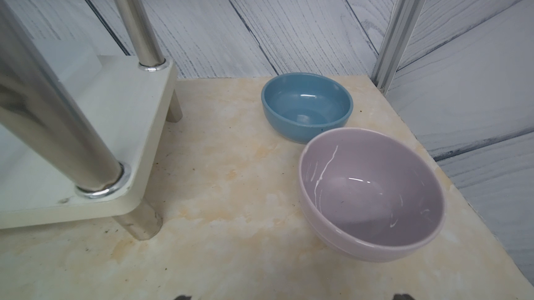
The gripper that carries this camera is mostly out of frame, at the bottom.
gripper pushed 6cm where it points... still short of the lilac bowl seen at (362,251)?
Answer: no
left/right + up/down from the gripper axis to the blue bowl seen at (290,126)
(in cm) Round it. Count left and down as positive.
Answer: 1, -3
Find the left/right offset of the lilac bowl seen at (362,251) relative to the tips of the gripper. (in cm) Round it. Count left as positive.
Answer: -4
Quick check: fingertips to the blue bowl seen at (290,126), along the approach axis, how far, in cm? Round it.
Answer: 16
